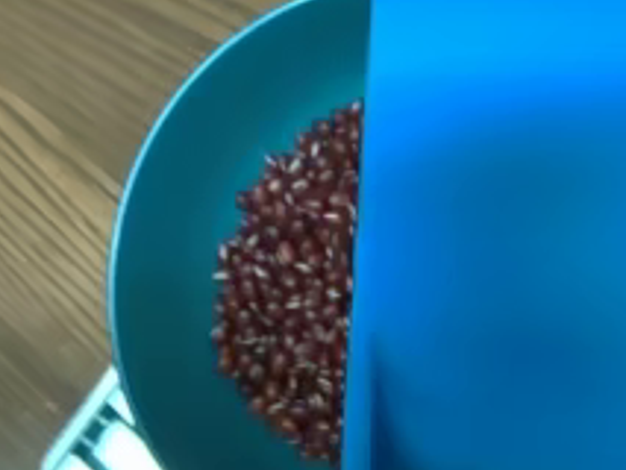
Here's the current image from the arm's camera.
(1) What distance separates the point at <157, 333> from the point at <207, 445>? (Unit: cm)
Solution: 4 centimeters
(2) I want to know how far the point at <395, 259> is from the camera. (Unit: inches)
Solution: 4 inches
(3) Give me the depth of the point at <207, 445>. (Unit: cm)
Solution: 28 centimeters
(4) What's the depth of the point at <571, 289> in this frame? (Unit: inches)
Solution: 4 inches
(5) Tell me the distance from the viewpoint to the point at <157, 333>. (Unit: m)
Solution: 0.28 meters
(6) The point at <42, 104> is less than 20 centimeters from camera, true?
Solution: No
